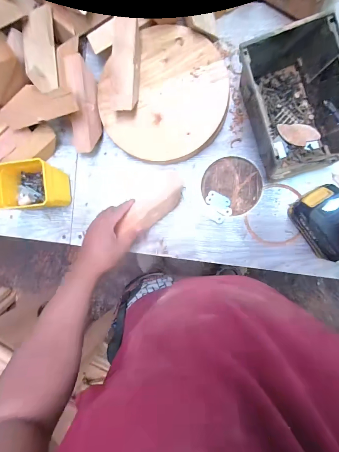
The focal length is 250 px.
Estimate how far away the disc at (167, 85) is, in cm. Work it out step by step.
Opposite edges: (163, 25), (163, 163)
True size ≈ 25.3 cm
Apparent size = 163 − 25 = 138 px
Distance = focal length × true size ÷ apparent size = 250 × 25.3 ÷ 138 = 45.8 cm
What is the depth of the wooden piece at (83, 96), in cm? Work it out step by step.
Opposite edges: (77, 52), (89, 153)
True size ≈ 18.9 cm
Apparent size = √((89 − 77)² + (153 − 52)²) = 102 px
Distance = focal length × true size ÷ apparent size = 250 × 18.9 ÷ 102 = 46.3 cm
